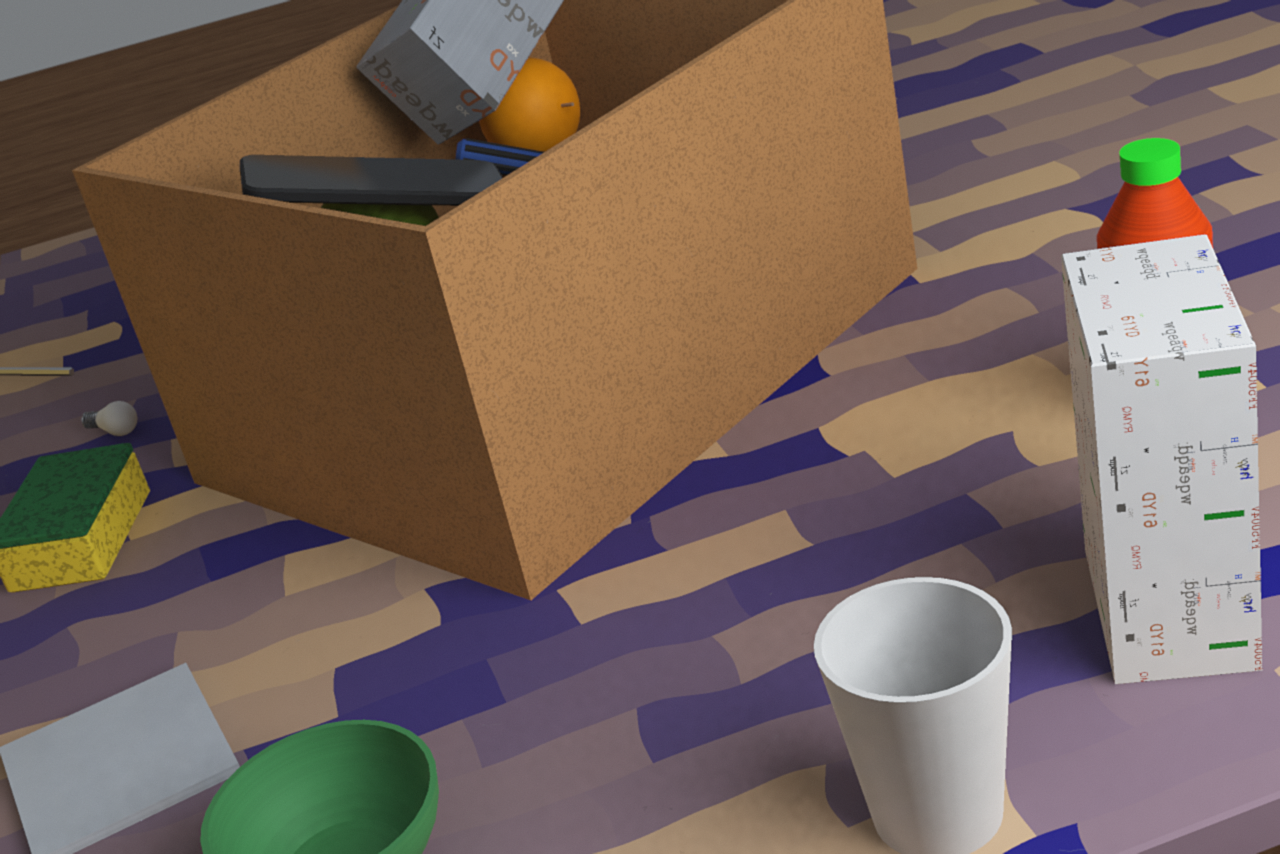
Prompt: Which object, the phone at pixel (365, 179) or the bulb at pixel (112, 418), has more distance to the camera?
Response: the bulb

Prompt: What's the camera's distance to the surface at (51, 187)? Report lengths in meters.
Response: approx. 4.218 m

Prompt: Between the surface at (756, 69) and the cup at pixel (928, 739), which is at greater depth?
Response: the surface at (756, 69)

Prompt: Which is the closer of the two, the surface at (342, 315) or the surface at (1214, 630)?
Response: the surface at (1214, 630)

